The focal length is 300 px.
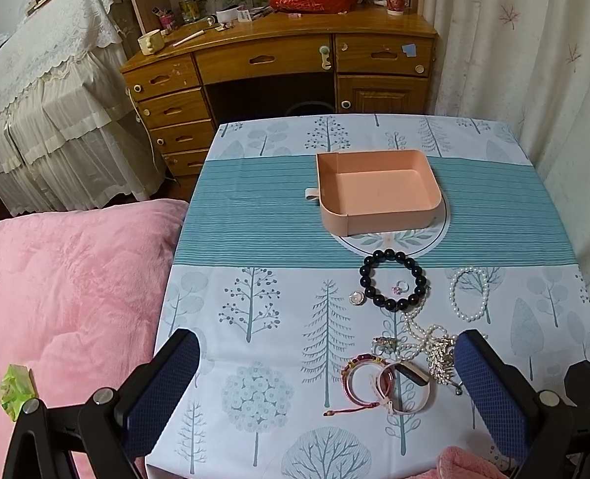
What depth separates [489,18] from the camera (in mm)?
438

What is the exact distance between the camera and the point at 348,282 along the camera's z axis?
396 mm

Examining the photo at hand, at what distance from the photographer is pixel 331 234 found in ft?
1.450

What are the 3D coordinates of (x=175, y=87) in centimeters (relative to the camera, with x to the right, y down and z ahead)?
(-48.5, -59.8, 102.4)

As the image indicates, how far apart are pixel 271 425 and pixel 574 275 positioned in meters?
0.508

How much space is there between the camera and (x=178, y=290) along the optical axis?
1.396ft

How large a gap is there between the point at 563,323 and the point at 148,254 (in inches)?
32.24

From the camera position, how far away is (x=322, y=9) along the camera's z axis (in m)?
0.888

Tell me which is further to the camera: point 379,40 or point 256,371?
point 379,40

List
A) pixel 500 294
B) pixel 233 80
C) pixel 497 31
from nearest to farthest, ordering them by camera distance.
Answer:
pixel 500 294, pixel 497 31, pixel 233 80

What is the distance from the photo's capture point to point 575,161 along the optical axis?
33.3 centimetres

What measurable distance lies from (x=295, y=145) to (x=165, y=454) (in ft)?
1.838

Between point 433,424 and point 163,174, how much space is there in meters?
1.560

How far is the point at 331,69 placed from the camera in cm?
93.1

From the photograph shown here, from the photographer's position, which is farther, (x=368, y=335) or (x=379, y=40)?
(x=379, y=40)

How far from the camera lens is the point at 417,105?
100.1 cm

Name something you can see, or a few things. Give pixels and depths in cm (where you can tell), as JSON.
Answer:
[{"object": "green wrapper", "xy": [15, 388]}, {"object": "wooden desk", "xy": [276, 61], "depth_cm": 92.7}, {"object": "pink blanket", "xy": [54, 287]}]

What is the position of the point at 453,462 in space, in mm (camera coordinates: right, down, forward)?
(137, 200, 189)
